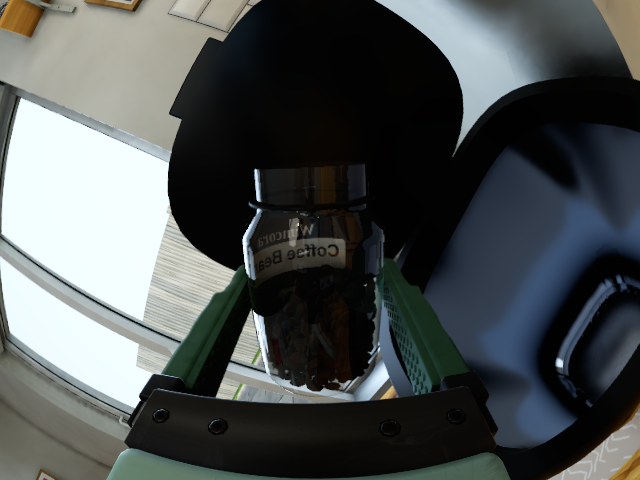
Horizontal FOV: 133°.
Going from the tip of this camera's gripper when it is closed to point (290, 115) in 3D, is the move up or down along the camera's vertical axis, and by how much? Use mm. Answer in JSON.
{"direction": "up", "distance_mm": 129}

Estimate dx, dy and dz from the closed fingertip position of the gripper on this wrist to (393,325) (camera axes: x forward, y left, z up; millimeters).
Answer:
(-49, -35, -18)

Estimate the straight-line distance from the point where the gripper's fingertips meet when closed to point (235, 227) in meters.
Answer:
0.116

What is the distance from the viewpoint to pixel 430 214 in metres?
0.275

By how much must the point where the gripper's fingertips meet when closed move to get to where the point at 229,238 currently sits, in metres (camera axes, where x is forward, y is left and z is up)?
(0.084, 0.083, 0.022)

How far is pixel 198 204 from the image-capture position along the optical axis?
9.22 inches

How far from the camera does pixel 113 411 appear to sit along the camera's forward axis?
1.076 metres

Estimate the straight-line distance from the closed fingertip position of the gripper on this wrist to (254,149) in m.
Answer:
0.129

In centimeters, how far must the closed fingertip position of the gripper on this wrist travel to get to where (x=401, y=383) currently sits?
13.0

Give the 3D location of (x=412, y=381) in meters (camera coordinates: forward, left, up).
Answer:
(0.088, -0.034, -0.052)

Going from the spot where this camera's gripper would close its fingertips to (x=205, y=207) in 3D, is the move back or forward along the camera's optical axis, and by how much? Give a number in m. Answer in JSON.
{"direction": "forward", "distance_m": 0.070}

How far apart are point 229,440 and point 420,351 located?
65mm

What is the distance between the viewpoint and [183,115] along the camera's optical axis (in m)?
0.205

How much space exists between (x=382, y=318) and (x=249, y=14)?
0.323 m

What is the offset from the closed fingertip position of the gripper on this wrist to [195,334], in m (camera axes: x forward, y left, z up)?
(-0.071, 0.047, -0.016)

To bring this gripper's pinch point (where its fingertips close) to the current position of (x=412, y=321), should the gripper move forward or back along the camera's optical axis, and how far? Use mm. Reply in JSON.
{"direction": "back", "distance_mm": 67}

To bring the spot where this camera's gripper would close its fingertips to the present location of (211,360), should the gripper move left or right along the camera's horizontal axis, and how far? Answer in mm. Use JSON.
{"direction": "left", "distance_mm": 37}

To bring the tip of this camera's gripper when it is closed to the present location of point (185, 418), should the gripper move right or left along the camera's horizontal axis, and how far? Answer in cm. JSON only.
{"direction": "left", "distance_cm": 2.9}

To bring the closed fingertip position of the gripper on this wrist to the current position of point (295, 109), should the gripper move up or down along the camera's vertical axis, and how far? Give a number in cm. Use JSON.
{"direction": "up", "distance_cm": 13.4}

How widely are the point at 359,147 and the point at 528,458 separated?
0.880ft
